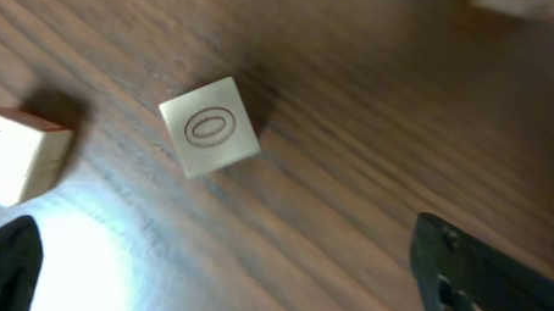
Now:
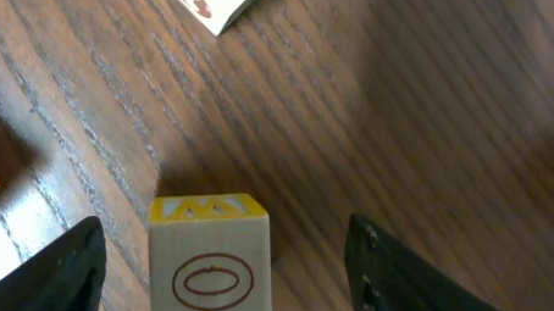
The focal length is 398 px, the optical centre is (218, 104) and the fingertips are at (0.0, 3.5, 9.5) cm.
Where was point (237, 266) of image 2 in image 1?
[221, 112]
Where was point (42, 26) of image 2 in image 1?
[61, 24]
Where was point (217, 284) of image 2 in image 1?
[213, 127]
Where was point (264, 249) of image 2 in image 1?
[233, 97]
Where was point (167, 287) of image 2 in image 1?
[183, 138]
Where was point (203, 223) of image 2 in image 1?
[191, 94]
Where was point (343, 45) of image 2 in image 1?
out of view
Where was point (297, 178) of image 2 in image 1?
[261, 61]
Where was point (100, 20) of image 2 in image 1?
[95, 6]
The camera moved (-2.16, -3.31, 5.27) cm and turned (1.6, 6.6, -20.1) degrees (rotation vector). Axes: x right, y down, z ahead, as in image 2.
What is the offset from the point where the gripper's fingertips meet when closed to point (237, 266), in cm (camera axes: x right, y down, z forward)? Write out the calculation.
Match in image 1: (221, 112)
Lens distortion: small
Corrected for the turn = (221, 112) rotated by (-1.6, -6.6, 20.1) degrees = (171, 116)
Shift in y = 116 - 266 = -150 px
Pixels from centre = 116 - 104 = 12 px
Depth = (focal length * move down - pixels from centre * move ahead) / shift = (398 * (-3.31) - 12 * 5.27) / (-150) = (-1317.38 - 63.24) / (-150) = -1380.62 / (-150) = 9.2 cm
Right of the camera = (x - centre x) * depth / focal length = (237 - 218) * 9.2 / 398 = 0.4 cm
Down from the camera = (y - centre y) * depth / focal length = (266 - 104) * 9.2 / 398 = 3.7 cm
From the fingertips = (right, down, depth) - fingertips = (0.4, 3.7, 9.2) - (0.0, 3.5, 9.5) = (0.4, 0.2, -0.3) cm
Between the fingers? yes
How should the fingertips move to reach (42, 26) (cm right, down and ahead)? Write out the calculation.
Match in image 1: (61, 24)
Lens distortion: small
Corrected for the turn = (61, 24) rotated by (-1.6, -6.6, 20.1) degrees = (45, -28)
Shift in y = -28 - 26 = -54 px
Pixels from centre = -28 - 104 = -132 px
Depth = (focal length * move down - pixels from centre * move ahead) / shift = (398 * (-3.31) - (-132) * 5.27) / (-54) = (-1317.38 - (-695.64)) / (-54) = -621.74 / (-54) = 11.5 cm
Right of the camera = (x - centre x) * depth / focal length = (42 - 218) * 11.5 / 398 = -5.1 cm
Down from the camera = (y - centre y) * depth / focal length = (26 - 104) * 11.5 / 398 = -2.3 cm
From the fingertips = (right, down, depth) - fingertips = (-5.1, -2.3, 11.5) - (0.0, 3.5, 9.5) = (-5.1, -5.8, 2.0) cm
Between the fingers? no
